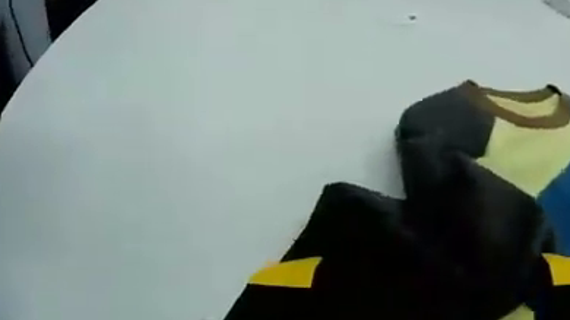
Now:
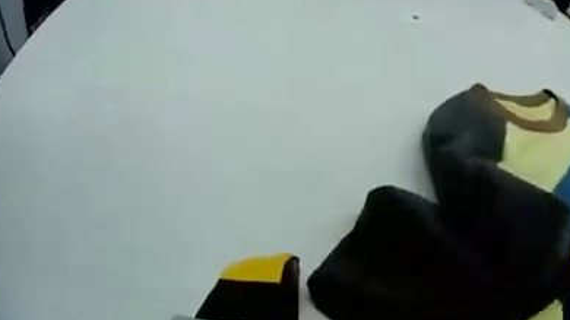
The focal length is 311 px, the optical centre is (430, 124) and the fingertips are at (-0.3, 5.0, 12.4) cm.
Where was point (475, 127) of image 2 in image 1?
[456, 123]
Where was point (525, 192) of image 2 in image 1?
[498, 188]
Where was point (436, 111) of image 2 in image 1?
[413, 107]
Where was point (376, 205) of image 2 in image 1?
[330, 202]
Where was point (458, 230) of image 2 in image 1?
[423, 229]
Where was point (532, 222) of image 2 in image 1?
[505, 221]
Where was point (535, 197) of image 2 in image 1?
[507, 194]
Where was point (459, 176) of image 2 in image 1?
[428, 172]
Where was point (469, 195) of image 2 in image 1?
[438, 191]
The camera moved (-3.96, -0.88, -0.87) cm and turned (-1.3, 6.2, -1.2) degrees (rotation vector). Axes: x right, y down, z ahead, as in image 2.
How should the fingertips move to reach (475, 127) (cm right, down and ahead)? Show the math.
Same point in image 1: (456, 123)
Lens distortion: small
Without the rotation = (456, 123) rotated by (1.3, -6.2, 1.2) degrees = (422, 116)
Shift in x = 422 - 475 = -53 px
Pixels from centre = 422 - 430 = -8 px
Depth = (focal length * move right - pixels from centre * move ahead) / shift = (311 * (-3.96) - (-8) * (-0.87)) / (-53) = (-1231.56 - 6.96) / (-53) = -1238.52 / (-53) = 23.4 cm
Right of the camera = (x - centre x) * depth / focal length = (475 - 430) * 23.4 / 311 = 3.4 cm
Down from the camera = (y - centre y) * depth / focal length = (127 - 124) * 23.4 / 311 = 0.2 cm
From the fingertips = (right, down, depth) - fingertips = (3.4, 0.2, 23.4) - (-0.3, 5.0, 12.4) = (3.7, -4.8, 11.0) cm
Would the fingertips close on that exact spot? no
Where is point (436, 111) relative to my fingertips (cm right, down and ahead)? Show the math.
Same point in image 1: (413, 107)
Lens distortion: small
Without the rotation = (413, 107) rotated by (1.3, -6.2, 1.2) degrees = (379, 99)
Shift in x = 379 - 436 = -57 px
Pixels from centre = 379 - 430 = -51 px
Depth = (focal length * move right - pixels from centre * move ahead) / shift = (311 * (-3.96) - (-51) * (-0.87)) / (-57) = (-1231.56 - 44.37) / (-57) = -1275.93 / (-57) = 22.4 cm
Right of the camera = (x - centre x) * depth / focal length = (436 - 430) * 22.4 / 311 = 0.4 cm
Down from the camera = (y - centre y) * depth / focal length = (111 - 124) * 22.4 / 311 = -0.9 cm
From the fingertips = (right, down, depth) - fingertips = (0.4, -0.9, 22.4) - (-0.3, 5.0, 12.4) = (0.7, -5.9, 10.0) cm
Would the fingertips close on that exact spot? no
